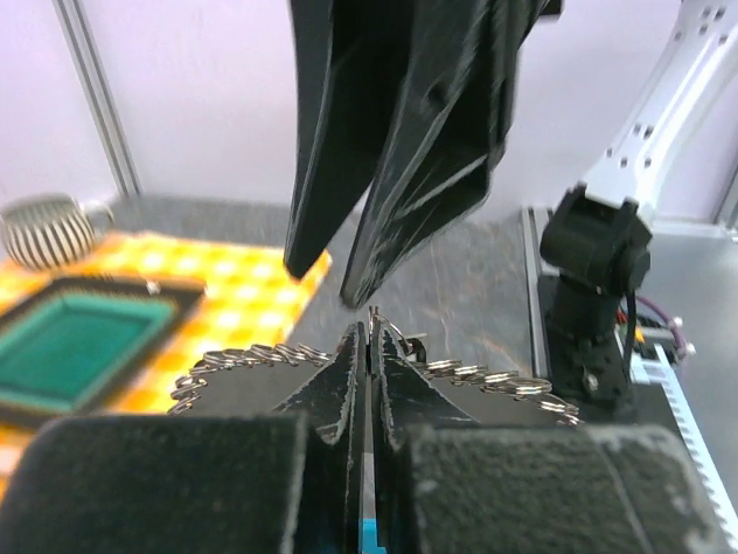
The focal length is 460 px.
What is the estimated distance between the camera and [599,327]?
0.440 metres

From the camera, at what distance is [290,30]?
671 millimetres

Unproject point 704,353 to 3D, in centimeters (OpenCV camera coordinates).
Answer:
(33.8, 7.7, 45.0)

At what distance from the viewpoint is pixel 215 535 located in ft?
0.094

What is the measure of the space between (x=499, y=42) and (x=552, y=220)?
303 millimetres

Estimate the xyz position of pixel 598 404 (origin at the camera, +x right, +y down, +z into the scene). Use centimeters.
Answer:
(20.2, 11.3, 39.8)

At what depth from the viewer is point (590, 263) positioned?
38.9 centimetres

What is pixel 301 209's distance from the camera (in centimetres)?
18.0

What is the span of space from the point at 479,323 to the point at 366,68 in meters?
0.372

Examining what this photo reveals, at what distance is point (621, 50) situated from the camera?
599mm

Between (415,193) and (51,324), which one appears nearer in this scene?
(415,193)

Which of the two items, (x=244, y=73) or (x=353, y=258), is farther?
(x=244, y=73)

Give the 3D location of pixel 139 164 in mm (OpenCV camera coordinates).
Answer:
(-429, -211, 857)

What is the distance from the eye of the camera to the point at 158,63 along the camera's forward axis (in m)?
0.744

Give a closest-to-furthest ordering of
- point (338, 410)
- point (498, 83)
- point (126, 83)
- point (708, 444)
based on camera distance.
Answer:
point (338, 410) → point (498, 83) → point (708, 444) → point (126, 83)

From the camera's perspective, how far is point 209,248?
25.50 inches

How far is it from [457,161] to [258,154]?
665 millimetres

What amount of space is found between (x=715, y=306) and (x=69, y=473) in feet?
2.092

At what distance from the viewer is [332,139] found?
17.7 centimetres

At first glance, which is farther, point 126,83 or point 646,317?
point 126,83

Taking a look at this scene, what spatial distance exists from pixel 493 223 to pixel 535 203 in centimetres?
9.5

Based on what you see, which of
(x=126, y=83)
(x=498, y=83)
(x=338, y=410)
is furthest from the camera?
(x=126, y=83)

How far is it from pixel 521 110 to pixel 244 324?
0.492 m
